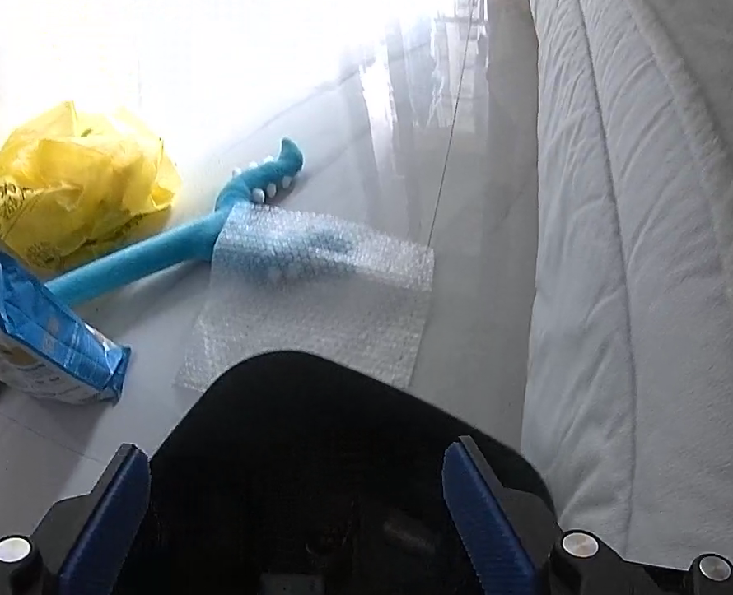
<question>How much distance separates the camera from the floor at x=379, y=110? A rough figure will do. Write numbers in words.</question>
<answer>eighty-nine centimetres</answer>
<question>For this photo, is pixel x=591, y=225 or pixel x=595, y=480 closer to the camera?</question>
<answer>pixel x=595, y=480</answer>
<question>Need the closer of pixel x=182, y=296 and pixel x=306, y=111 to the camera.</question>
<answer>pixel x=182, y=296</answer>
